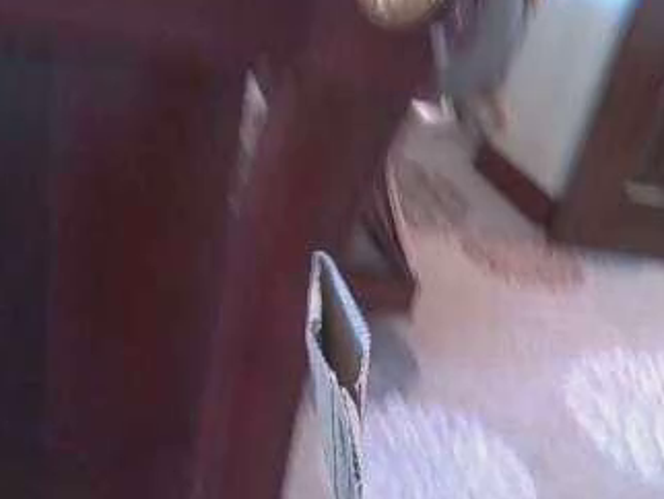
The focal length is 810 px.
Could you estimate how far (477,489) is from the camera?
1.138m

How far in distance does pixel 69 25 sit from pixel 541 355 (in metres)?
1.321

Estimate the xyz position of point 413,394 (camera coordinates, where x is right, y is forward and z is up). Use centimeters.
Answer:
(13.5, 131.7, -24.1)

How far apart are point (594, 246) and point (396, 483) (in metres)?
1.133

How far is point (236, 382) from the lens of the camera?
0.524 m

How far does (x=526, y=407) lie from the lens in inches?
53.38

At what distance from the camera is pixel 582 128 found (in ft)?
6.426

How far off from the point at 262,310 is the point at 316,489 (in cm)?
65.7

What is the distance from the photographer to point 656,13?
1.812m

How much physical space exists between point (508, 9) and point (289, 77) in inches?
34.30

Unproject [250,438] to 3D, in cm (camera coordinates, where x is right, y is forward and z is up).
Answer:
(-5.6, 54.4, -13.0)

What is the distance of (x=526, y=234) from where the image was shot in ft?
6.762

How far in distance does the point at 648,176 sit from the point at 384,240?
0.963 meters

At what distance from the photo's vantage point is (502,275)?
1814 millimetres

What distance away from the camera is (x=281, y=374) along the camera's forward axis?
1.721 feet

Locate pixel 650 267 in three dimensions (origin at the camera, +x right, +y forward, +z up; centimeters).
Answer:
(79.4, 203.2, -4.7)

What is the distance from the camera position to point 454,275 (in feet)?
5.781

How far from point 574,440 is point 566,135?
953mm
